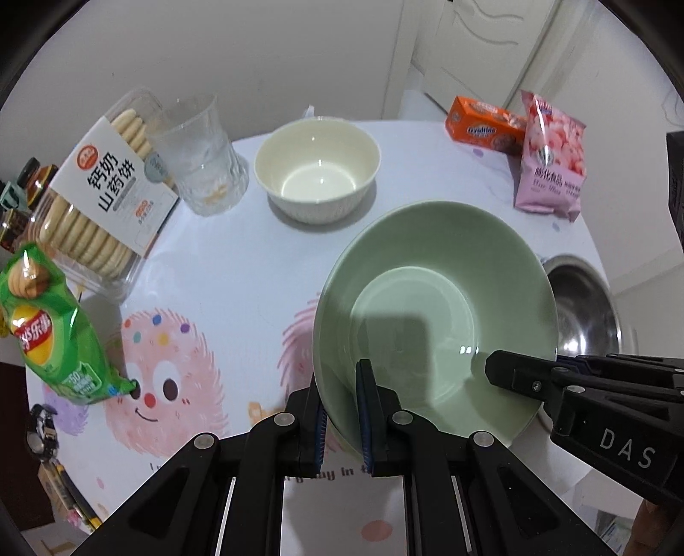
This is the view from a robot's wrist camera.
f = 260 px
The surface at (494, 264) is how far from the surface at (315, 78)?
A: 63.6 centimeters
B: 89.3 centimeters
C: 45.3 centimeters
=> B
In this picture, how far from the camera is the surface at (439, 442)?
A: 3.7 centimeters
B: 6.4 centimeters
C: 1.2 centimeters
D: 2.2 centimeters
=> B
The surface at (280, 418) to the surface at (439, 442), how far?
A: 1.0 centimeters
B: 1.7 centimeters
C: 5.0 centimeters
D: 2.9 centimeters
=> C
